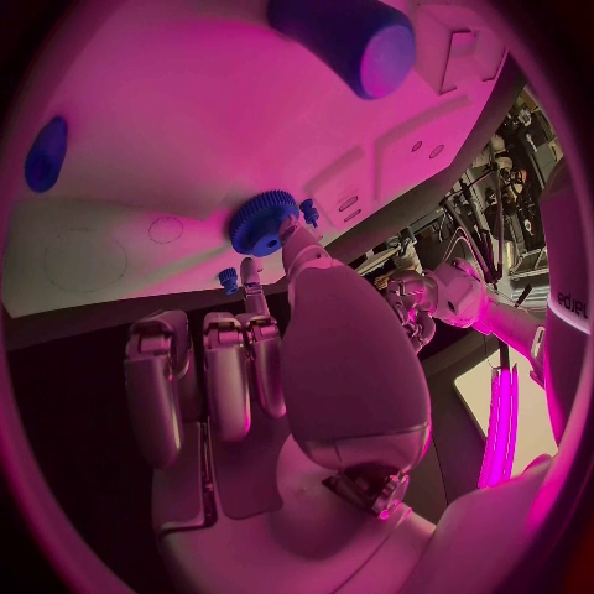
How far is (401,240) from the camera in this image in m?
1.280

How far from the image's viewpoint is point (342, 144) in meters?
0.096

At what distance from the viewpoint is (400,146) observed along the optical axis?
0.103 metres

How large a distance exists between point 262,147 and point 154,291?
149 millimetres

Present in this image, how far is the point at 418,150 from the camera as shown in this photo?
0.368 ft

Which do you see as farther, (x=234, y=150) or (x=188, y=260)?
(x=188, y=260)

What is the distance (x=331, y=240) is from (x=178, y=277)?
0.780 ft

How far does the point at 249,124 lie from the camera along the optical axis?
6.0 cm

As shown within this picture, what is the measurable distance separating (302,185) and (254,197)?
0.040m

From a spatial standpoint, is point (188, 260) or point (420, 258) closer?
point (188, 260)

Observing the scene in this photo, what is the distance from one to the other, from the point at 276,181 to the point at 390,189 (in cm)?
16.4

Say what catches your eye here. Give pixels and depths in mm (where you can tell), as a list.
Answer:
- gear (262,222): 123 mm
- board (161,110)

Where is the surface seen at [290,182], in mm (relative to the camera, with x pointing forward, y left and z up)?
(113, 1, 68)

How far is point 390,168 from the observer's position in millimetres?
132

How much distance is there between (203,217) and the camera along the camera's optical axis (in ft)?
0.323

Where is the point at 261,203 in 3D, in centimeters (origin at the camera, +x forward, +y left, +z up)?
(10.9, 2.1, 5.2)

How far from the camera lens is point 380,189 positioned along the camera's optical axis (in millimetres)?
166

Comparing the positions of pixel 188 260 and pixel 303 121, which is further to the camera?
pixel 188 260
